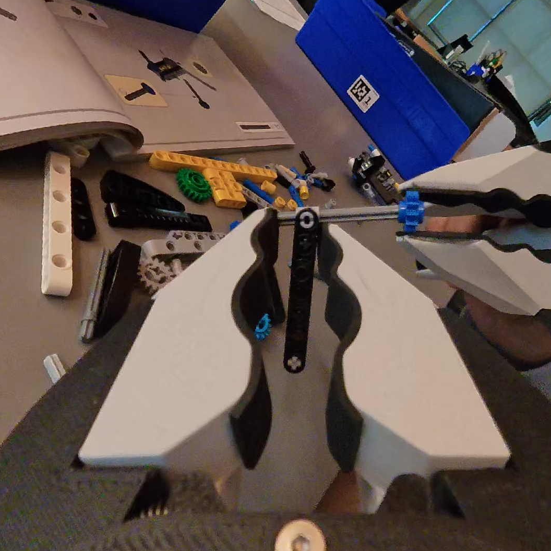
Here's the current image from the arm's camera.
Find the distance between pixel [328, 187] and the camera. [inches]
Approx. 14.3 inches

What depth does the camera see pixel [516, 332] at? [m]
Approx. 0.228 metres

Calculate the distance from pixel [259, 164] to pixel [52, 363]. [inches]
Approx. 8.6 inches

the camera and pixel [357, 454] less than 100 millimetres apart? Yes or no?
Yes

